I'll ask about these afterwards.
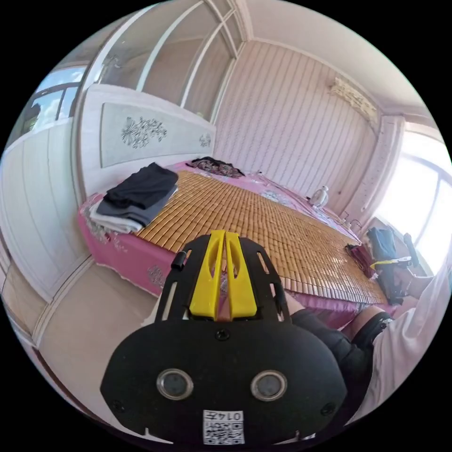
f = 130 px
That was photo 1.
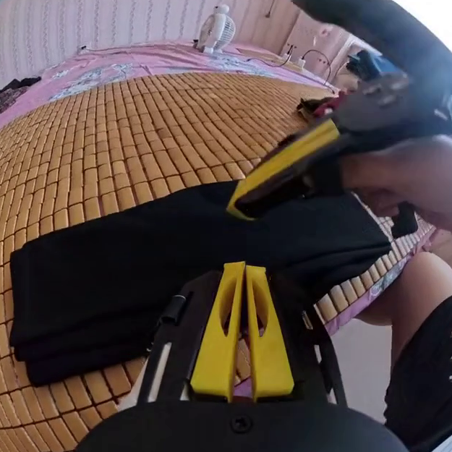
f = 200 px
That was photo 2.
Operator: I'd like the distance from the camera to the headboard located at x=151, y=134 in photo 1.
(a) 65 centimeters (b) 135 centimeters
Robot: (a)
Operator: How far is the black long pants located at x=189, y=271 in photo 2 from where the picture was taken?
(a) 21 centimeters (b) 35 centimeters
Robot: (a)
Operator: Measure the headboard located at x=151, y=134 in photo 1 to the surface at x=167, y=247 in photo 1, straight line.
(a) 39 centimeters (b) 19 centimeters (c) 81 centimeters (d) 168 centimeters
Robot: (c)
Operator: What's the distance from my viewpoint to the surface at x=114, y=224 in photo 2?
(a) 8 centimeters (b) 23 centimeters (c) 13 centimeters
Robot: (b)
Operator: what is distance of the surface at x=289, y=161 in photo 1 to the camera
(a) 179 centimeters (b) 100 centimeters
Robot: (a)
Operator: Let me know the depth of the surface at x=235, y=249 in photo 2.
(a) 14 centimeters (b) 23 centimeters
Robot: (b)
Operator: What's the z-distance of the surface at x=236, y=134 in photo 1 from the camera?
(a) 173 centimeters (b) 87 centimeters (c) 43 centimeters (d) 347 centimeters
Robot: (a)
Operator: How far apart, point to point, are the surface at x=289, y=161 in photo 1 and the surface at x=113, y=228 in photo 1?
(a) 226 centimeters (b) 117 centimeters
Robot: (a)
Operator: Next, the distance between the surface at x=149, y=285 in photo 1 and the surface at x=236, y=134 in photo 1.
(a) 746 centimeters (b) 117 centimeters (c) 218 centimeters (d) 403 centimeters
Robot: (c)
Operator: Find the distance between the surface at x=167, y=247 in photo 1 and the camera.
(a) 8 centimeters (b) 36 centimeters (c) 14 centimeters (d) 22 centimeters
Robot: (b)
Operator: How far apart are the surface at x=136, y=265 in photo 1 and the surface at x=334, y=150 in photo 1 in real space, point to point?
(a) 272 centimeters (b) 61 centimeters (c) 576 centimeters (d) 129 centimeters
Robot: (a)
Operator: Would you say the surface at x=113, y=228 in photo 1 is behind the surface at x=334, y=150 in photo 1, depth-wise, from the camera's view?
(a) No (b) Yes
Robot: (a)
